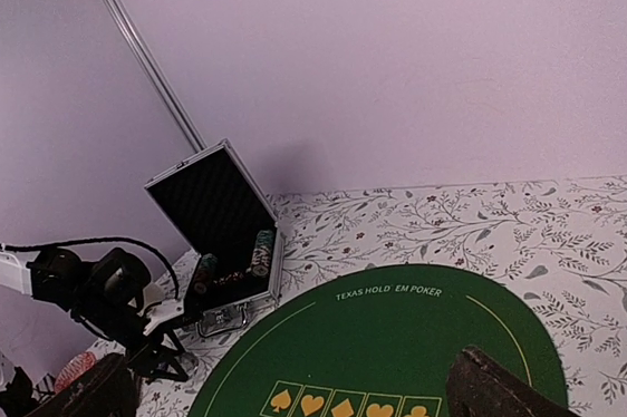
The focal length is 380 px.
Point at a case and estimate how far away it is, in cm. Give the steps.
Location: (209, 195)
Edge pixels: (195, 154), (249, 315)
Span in pixels = √((249 − 195)² + (315 − 154)²) = 170 px
Real span ≈ 31.3 cm
Depth = focal length × real span / span in pixels = 380 × 31.3 / 170 = 70.0 cm
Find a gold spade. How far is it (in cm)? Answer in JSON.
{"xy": [280, 401], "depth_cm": 43.2}
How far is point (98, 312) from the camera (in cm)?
48.2
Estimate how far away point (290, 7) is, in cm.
62.6
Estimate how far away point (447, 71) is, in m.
0.528
